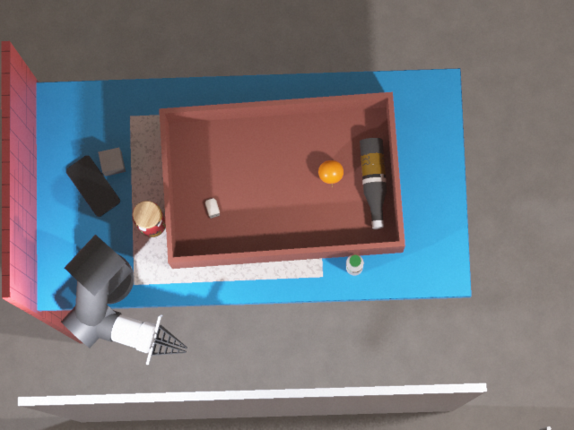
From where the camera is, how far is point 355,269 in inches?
164.85

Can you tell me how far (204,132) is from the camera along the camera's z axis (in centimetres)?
434.7

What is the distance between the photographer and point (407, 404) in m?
4.592

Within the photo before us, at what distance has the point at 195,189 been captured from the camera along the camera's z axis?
14.182ft

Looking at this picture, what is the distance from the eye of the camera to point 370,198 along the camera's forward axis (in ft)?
13.971

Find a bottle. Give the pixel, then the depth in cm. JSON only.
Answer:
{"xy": [374, 177], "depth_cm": 425.6}

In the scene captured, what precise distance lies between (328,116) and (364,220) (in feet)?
0.966

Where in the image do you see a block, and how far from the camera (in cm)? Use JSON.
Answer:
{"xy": [111, 161], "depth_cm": 428.7}

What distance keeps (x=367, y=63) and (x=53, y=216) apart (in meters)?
1.393

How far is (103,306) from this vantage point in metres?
4.050

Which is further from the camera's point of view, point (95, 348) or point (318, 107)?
point (95, 348)

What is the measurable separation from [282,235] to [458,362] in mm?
1079

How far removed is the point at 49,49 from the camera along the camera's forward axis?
5328mm

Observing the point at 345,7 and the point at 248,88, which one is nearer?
the point at 248,88

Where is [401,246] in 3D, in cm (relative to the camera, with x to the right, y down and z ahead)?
(28.9, 8.0, 417.6)

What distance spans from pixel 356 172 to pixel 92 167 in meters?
0.690

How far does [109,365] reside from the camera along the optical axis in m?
5.158

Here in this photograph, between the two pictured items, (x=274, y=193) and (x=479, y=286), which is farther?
(x=479, y=286)

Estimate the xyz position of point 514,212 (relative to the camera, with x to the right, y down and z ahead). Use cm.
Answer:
(71.6, -0.7, 520.8)
